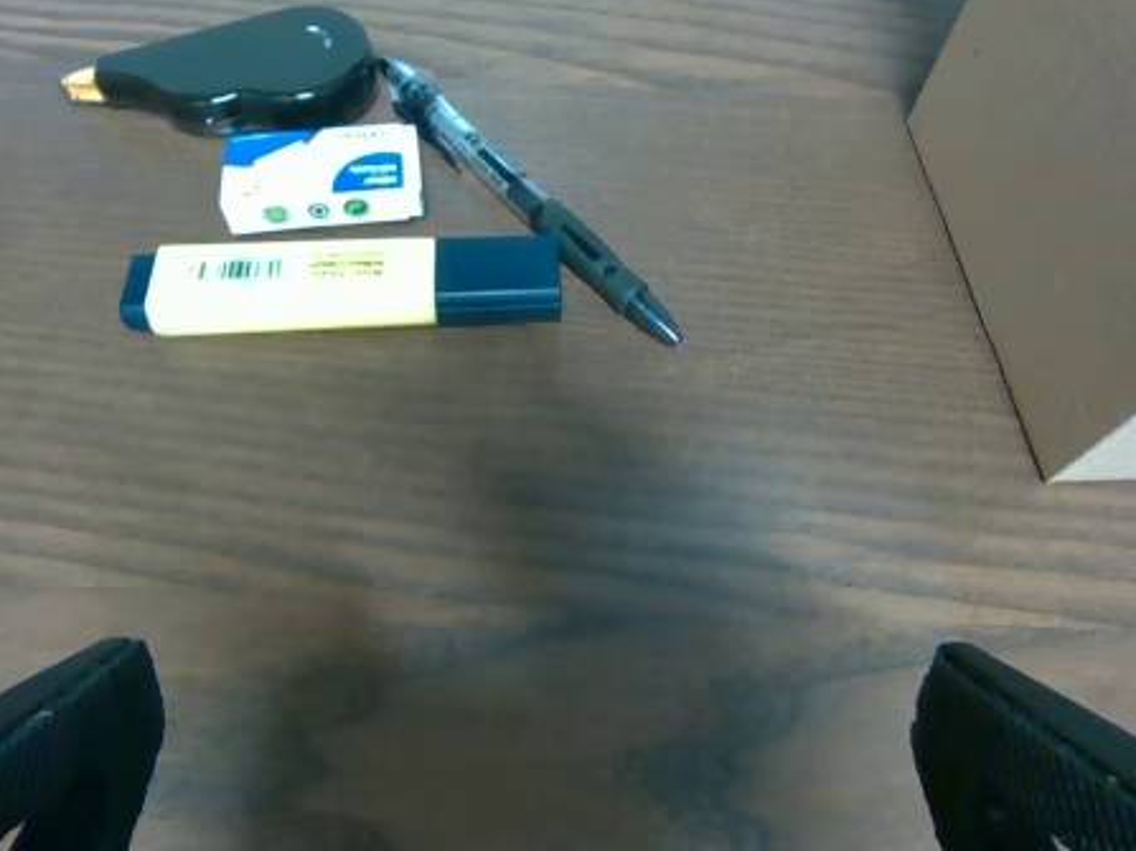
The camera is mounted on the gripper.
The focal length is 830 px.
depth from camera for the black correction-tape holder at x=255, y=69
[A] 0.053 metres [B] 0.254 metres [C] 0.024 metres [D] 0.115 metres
[B]

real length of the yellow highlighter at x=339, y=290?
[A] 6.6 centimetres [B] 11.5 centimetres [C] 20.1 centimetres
[B]

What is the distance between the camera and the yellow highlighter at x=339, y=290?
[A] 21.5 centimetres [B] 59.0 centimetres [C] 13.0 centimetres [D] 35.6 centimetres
[A]

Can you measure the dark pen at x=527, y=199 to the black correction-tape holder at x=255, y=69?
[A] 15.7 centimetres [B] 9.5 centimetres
[B]

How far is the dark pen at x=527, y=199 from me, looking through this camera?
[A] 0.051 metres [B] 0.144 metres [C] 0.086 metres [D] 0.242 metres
[D]

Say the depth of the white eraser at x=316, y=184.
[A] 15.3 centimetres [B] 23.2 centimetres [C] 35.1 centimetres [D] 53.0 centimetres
[B]

